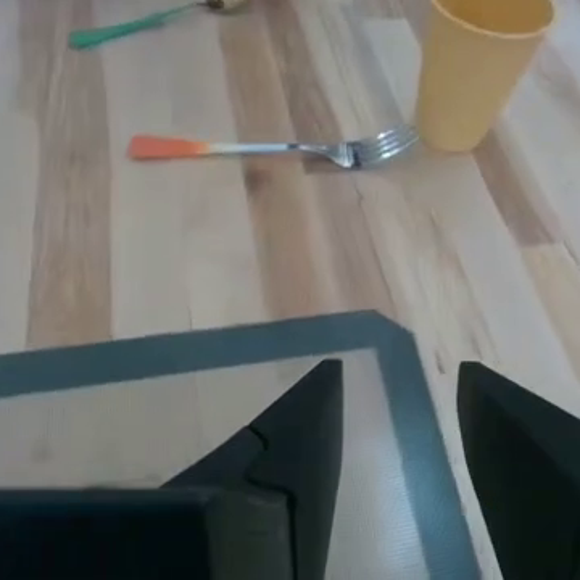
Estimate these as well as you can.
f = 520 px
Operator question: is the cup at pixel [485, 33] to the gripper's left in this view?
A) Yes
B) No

B) No

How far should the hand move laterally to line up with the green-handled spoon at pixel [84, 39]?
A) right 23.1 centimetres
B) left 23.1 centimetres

B) left 23.1 centimetres

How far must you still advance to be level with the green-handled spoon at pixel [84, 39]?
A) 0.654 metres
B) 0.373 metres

B) 0.373 metres

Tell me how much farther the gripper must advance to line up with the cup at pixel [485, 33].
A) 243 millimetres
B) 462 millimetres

A) 243 millimetres

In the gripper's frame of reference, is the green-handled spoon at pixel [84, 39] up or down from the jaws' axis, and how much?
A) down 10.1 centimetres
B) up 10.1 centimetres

B) up 10.1 centimetres

